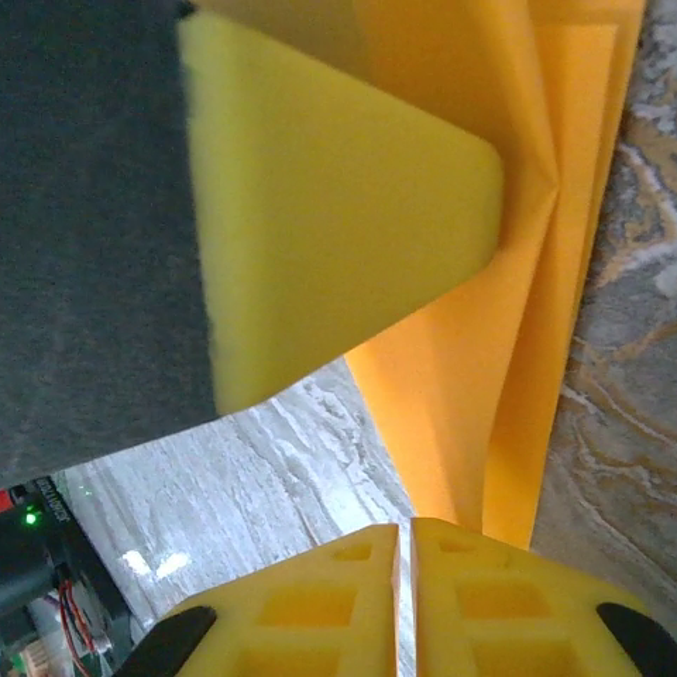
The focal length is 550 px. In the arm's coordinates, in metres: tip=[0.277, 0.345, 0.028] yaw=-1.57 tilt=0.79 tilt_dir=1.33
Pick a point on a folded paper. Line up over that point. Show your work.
Folded paper: pixel (512, 353)
Spot straight below the gripper: (435, 528)
Error right in the picture ≈ 0.015 m
Error up in the picture ≈ 0.035 m
Picture right, in the arm's axes = (cos(yaw), sin(yaw)) = (cos(-1.57), sin(-1.57)) = (0.001, -1.000)
Picture up, in the arm's axes = (-sin(yaw), cos(yaw)) = (1.000, 0.001)
Move = error right × picture right + error up × picture up = 0.015 × (0.001, -1.000) + 0.035 × (1.000, 0.001) = (0.035, -0.015) m
Goal = tip + move = (0.277, 0.345) + (0.035, -0.015) = (0.312, 0.330) m
Distance to move = √(0.035² + (-0.015)²) = 0.038 m
Already lined up (within 0.02 m)? 0.038 ≥ 0.02, so no
